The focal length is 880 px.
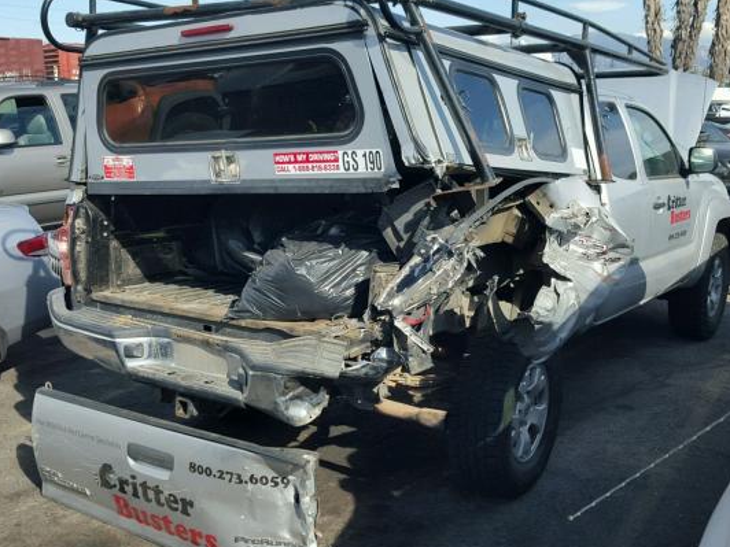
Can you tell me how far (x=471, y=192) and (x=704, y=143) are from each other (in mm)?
14429

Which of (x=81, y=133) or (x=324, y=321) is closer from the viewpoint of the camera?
(x=324, y=321)

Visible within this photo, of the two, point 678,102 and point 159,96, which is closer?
point 159,96

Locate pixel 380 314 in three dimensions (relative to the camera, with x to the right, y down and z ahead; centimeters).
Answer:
(6, 17, 359)

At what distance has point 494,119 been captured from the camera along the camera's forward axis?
4.44 metres

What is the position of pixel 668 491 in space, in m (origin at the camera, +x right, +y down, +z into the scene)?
(1.49, 1.07, 4.38)

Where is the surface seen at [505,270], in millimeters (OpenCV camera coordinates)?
(735, -15, 4633)

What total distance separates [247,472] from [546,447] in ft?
5.75

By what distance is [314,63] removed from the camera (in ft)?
12.9

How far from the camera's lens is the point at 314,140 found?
3.91m

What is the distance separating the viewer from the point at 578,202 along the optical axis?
14.3 feet

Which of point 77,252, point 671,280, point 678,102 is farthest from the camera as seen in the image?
point 678,102

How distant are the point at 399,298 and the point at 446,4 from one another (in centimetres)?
130

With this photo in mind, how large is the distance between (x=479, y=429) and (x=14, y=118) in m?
6.99

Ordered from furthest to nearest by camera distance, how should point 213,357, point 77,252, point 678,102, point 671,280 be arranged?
1. point 678,102
2. point 671,280
3. point 77,252
4. point 213,357

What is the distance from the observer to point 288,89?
160 inches

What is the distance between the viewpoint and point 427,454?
4.85 metres

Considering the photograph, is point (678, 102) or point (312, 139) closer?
point (312, 139)

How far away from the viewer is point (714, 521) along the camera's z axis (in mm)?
2372

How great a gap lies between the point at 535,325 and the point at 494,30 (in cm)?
190

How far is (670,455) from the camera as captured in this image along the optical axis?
482 centimetres

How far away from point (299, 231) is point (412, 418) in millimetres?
1285

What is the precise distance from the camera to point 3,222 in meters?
6.01
